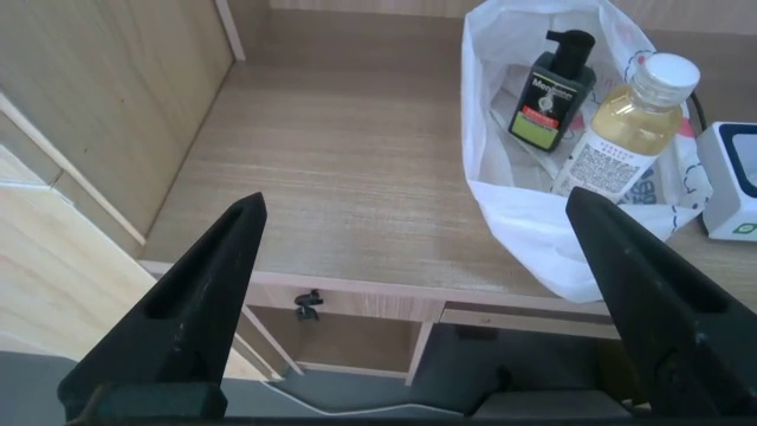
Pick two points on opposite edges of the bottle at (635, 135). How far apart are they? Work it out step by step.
Physical size ~ 5.7 cm
Edge pixels: (597, 112), (661, 151)
Size in pixels = sqrt((661 - 597)**2 + (151 - 112)**2) = 75 px
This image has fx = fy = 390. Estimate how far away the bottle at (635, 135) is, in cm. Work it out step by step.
Depth = focal length * physical size / size in pixels = 390 * 5.7 / 75 = 29.6 cm
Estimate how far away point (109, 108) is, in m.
0.344
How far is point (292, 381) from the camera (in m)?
1.009
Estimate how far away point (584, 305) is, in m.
0.380
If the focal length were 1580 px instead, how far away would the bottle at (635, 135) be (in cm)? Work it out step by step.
Depth = focal length * physical size / size in pixels = 1580 * 5.7 / 75 = 120.1 cm
